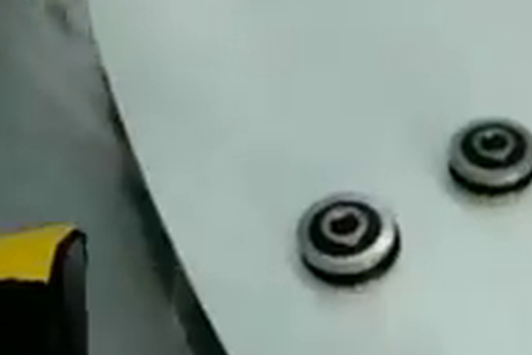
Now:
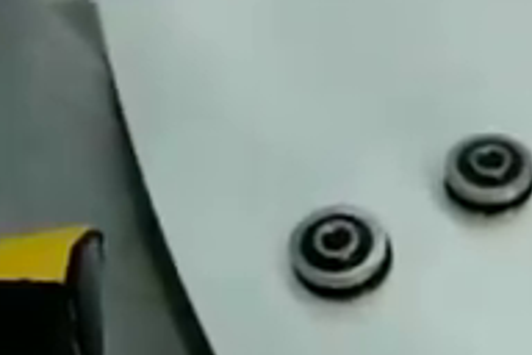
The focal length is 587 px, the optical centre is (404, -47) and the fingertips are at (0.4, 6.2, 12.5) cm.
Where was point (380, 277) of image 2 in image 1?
[388, 262]
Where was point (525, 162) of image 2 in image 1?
[527, 145]
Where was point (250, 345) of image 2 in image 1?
[259, 333]
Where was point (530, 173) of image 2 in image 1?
out of view
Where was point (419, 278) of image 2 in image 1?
[428, 263]
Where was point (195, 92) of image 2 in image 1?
[192, 89]
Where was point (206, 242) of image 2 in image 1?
[210, 232]
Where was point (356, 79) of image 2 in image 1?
[354, 70]
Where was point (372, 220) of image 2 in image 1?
[380, 205]
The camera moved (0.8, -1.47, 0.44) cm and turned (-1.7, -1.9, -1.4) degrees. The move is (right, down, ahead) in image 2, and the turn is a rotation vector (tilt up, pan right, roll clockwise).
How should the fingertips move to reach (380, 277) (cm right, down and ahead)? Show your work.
Match in image 1: (388, 262)
Lens distortion: too large to triangulate
Depth ≈ 22.2 cm
Right of the camera ≈ -1.0 cm
Down from the camera ≈ 13.7 cm
Offset = (right, down, depth) - fingertips = (-1.0, 13.7, 22.2) - (0.4, 6.2, 12.5) = (-1.4, 7.5, 9.7) cm
Between the fingers? no
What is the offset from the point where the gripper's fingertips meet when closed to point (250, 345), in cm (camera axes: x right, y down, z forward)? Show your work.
Match in image 1: (259, 333)
Lens distortion: too large to triangulate
Depth ≈ 19.5 cm
Right of the camera ≈ -6.3 cm
Down from the camera ≈ 16.0 cm
Offset = (right, down, depth) - fingertips = (-6.3, 16.0, 19.5) - (0.4, 6.2, 12.5) = (-6.7, 9.8, 7.0) cm
Between the fingers? no
